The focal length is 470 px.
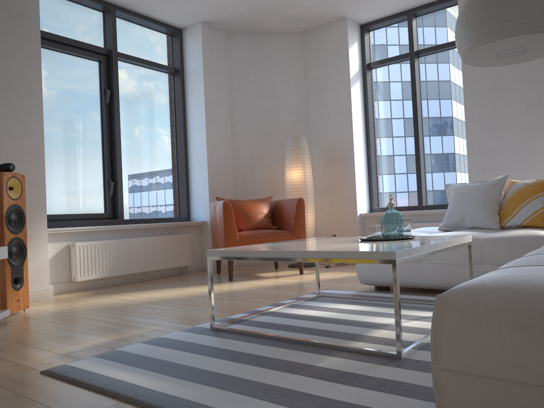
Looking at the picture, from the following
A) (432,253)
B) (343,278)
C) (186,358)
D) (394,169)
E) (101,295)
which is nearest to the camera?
(186,358)

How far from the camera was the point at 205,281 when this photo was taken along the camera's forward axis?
4697mm

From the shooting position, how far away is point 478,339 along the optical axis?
1.05 meters

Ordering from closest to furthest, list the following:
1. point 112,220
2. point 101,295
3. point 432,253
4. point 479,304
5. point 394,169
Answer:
point 479,304 → point 432,253 → point 101,295 → point 112,220 → point 394,169

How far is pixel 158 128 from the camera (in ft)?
18.6

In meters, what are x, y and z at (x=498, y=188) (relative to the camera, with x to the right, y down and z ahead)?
(1.79, -0.12, 3.72)

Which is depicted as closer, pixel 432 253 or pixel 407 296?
pixel 432 253

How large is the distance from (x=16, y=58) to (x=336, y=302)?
10.8 feet

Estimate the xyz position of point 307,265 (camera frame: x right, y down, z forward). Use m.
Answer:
(0.42, 0.72, 5.54)

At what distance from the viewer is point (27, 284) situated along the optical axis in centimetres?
345

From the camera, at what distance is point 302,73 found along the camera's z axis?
613 centimetres

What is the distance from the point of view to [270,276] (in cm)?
483

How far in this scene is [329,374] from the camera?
5.77ft

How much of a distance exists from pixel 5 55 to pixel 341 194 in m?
3.78

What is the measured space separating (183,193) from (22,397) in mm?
4185

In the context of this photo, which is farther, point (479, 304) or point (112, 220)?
point (112, 220)

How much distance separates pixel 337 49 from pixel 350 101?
0.70 meters

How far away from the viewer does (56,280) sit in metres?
4.26

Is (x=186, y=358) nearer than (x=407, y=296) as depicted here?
Yes

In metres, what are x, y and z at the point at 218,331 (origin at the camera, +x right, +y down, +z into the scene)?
(-0.29, 0.68, 2.52)

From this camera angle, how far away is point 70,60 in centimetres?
482

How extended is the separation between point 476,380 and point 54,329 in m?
2.51

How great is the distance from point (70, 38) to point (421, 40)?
155 inches
